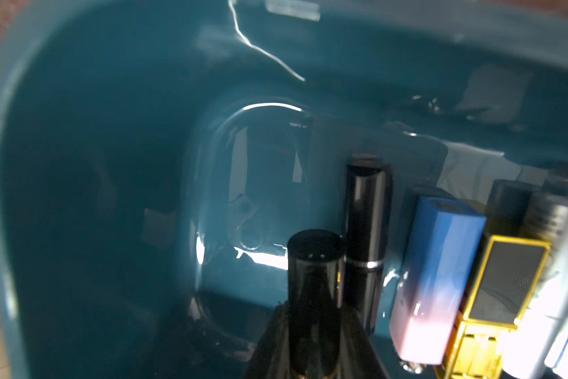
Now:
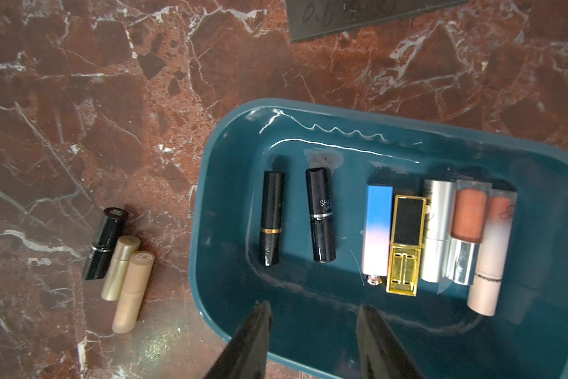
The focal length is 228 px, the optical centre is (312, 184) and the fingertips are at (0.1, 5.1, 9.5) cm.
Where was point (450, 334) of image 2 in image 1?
out of view
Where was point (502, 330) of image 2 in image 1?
out of view
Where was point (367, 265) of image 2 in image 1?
[410, 347]
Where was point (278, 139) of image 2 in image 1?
[245, 101]
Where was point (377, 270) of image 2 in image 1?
[427, 357]
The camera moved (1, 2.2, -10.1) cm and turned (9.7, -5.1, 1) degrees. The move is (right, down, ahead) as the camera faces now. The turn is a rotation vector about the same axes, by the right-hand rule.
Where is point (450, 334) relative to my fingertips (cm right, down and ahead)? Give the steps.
Same point in image 1: out of view, so can't triangulate
Estimated depth ≈ 19.3 cm
Right of the camera ≈ 11.8 cm
Down from the camera ≈ 11.9 cm
From the fingertips = (right, down, depth) - fingertips = (11.8, 11.9, 19.3) - (0.1, 5.1, 9.5) = (11.7, 6.8, 9.8) cm
If I closed now, would that point be between the fingertips? no
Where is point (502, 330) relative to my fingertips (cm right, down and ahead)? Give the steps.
Same point in image 1: out of view, so can't triangulate
Estimated depth ≈ 17.4 cm
Right of the camera ≈ 14.7 cm
Down from the camera ≈ 10.4 cm
From the fingertips = (right, down, depth) - fingertips = (14.7, 10.4, 17.4) - (0.1, 5.1, 9.5) = (14.6, 5.3, 7.9) cm
If I closed now, would that point be between the fingertips? no
